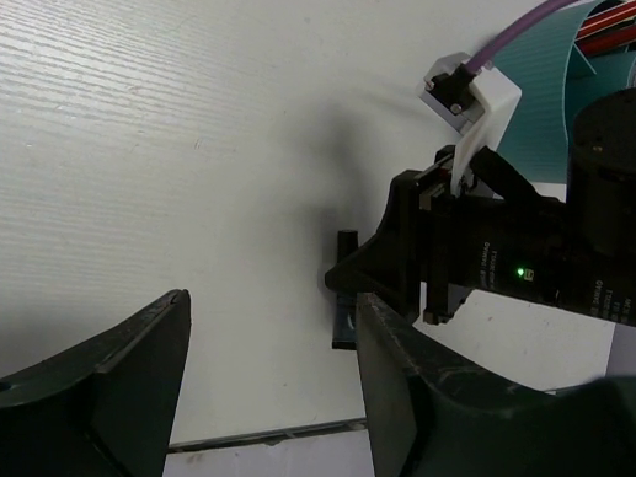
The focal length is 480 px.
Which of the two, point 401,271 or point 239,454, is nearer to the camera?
point 401,271

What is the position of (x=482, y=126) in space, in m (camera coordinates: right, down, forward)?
(0.086, -0.059, 0.259)

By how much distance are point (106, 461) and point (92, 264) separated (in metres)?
0.218

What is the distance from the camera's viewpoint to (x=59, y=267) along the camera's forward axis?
0.871 ft

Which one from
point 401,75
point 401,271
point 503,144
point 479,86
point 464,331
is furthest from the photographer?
point 464,331

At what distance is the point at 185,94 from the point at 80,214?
0.319 feet

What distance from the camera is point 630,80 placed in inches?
14.82

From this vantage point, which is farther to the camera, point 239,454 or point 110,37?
point 239,454

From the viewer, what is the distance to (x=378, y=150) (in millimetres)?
396

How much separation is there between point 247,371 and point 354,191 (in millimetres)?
162

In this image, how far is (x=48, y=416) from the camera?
62 mm

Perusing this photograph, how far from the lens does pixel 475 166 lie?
10.73 inches

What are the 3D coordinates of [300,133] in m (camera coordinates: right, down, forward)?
(-0.013, -0.076, 0.351)

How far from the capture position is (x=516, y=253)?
267mm

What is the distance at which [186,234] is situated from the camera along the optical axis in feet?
1.011

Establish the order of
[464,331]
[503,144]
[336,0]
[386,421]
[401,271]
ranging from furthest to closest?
[464,331] > [503,144] > [336,0] > [401,271] > [386,421]

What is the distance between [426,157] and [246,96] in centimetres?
18.0

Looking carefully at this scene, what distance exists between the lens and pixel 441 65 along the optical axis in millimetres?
265

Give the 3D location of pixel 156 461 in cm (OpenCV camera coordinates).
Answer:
(-3.8, 5.3, 11.2)

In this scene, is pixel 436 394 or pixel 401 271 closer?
pixel 436 394

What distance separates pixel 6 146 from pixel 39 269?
0.224 ft

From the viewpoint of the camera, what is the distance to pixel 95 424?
0.252 feet
